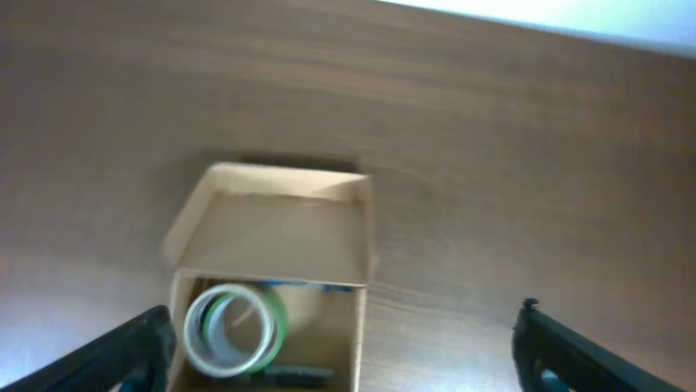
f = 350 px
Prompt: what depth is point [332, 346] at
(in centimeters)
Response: 43.8 cm.

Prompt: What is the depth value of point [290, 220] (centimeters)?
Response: 41.1 cm.

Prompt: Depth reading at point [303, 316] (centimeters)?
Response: 44.2 cm.

